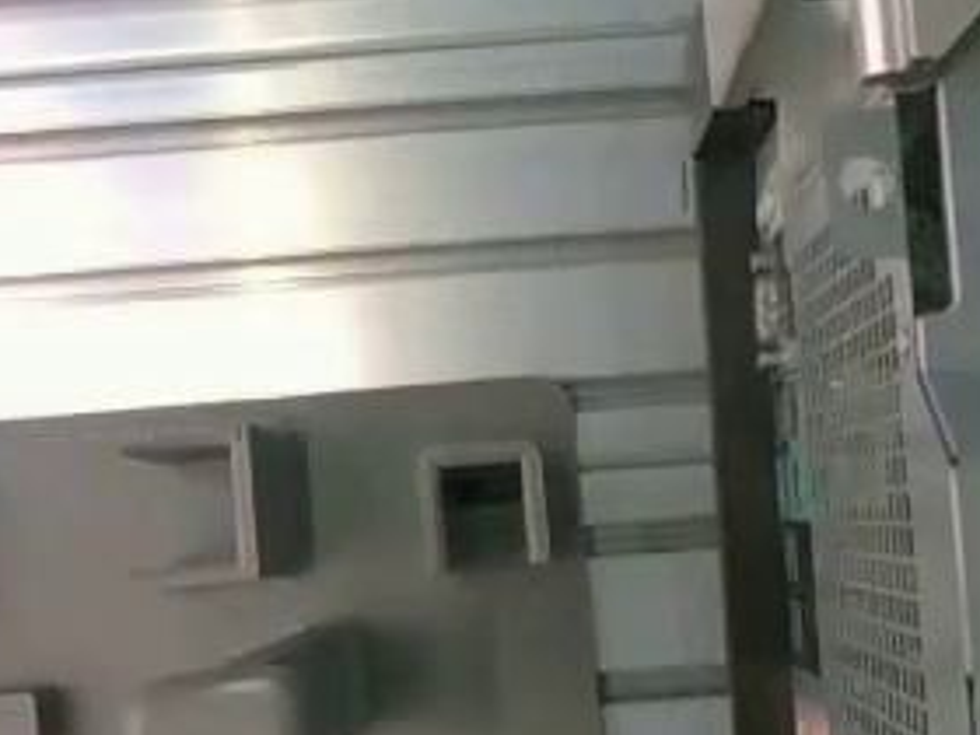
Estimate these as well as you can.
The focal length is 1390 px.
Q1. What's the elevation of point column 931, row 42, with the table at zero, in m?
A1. Its height is 0.154 metres.

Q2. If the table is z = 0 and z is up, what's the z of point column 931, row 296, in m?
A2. Its height is 0.142 metres.

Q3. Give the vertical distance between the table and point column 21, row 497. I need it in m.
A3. It's 0.000 metres up.

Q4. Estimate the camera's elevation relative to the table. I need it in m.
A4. The camera is at 0.366 metres.

